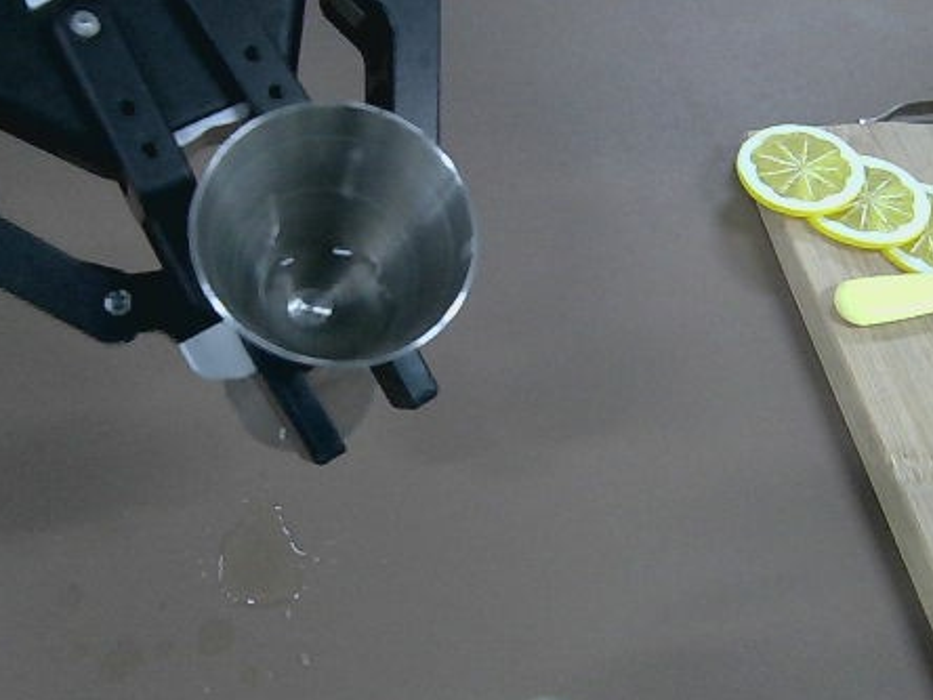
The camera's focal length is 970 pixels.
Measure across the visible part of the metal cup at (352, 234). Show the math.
True size ~ 5.1 cm
Endpoints: (190, 234), (473, 234)
Size in the image = 473 - 190 = 283 px
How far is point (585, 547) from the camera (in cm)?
36.1
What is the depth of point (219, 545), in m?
0.349
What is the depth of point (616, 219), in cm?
45.5
